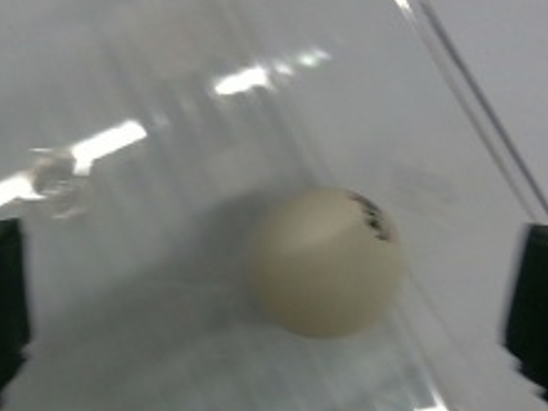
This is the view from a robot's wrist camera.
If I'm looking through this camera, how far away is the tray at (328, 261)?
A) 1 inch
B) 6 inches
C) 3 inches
B
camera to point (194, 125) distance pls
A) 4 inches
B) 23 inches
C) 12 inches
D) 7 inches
D
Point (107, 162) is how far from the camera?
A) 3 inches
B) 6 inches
B
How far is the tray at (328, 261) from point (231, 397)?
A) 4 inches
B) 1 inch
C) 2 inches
C
